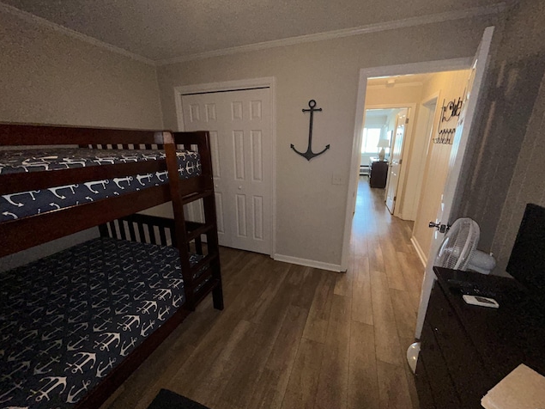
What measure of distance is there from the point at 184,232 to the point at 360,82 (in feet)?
6.57

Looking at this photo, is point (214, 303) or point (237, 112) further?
point (237, 112)

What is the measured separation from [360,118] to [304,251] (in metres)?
1.58

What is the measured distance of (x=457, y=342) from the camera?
85cm

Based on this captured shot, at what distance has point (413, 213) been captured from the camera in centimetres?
404

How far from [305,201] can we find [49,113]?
2.55 metres

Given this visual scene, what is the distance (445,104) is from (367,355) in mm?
2904

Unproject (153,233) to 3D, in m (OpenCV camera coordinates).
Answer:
(-1.15, 0.28, 2.05)

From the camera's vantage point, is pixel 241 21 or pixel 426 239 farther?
pixel 426 239

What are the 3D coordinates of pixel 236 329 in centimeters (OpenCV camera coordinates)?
(-30, 103, 174)

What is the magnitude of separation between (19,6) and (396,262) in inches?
166

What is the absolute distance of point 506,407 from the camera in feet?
1.85

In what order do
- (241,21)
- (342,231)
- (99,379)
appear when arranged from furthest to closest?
(342,231) > (241,21) > (99,379)

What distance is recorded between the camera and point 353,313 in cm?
189

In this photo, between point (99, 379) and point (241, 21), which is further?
point (241, 21)

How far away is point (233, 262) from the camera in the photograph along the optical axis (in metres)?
2.71

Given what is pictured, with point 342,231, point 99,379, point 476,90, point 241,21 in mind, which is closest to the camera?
point 99,379

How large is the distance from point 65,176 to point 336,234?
2.25m

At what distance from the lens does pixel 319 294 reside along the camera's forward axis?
6.99 ft

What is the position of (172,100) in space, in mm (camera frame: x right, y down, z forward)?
(-1286, -1349, 2749)

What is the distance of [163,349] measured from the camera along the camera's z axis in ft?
5.18

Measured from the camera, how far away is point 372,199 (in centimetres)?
556

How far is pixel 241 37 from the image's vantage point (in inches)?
80.0
